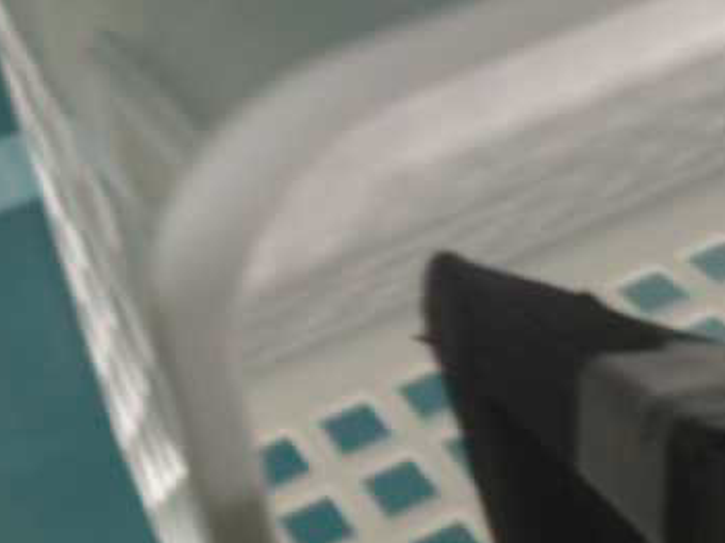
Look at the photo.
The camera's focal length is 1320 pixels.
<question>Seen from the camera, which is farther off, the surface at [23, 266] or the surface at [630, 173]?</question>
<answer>the surface at [630, 173]</answer>
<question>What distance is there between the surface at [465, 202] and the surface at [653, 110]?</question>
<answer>44 mm</answer>
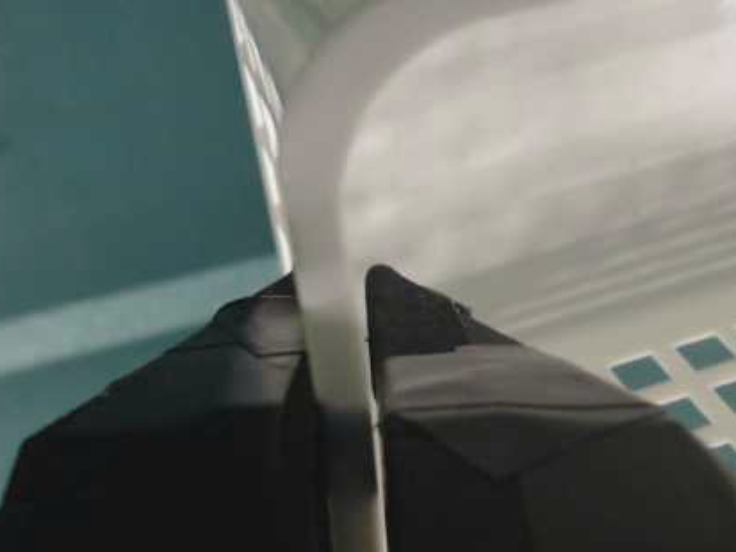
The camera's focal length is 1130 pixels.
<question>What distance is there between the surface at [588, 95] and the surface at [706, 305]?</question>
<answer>54 mm</answer>
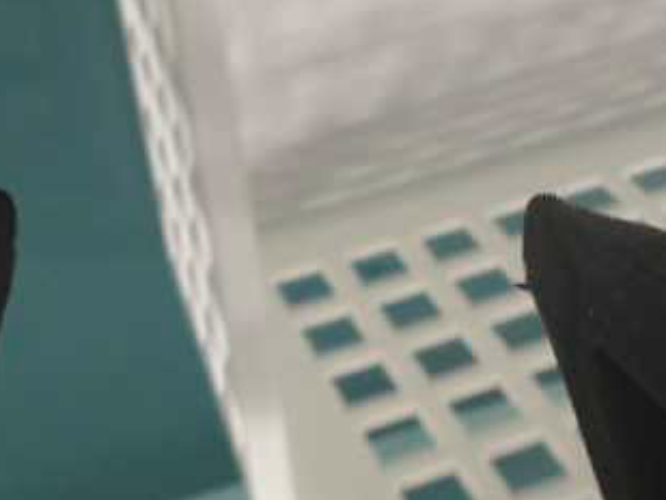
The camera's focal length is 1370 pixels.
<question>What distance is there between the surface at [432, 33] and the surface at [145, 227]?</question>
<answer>71 mm</answer>
